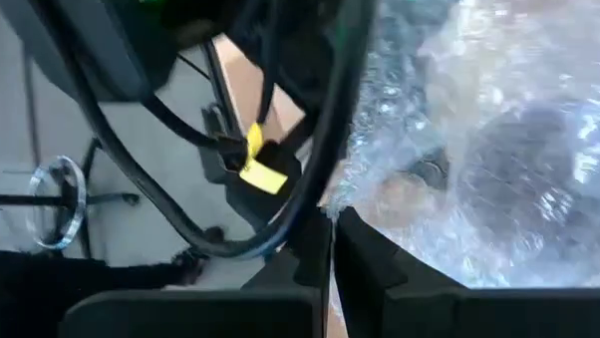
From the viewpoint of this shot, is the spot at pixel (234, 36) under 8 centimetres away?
no
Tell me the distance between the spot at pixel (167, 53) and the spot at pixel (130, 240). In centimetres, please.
approximately 165.2 centimetres
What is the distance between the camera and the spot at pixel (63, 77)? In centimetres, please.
approximately 12.1 centimetres
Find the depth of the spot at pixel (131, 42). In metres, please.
approximately 0.113 metres
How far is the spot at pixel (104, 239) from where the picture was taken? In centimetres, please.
approximately 162.7 centimetres
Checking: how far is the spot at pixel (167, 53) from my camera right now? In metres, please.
approximately 0.132 metres
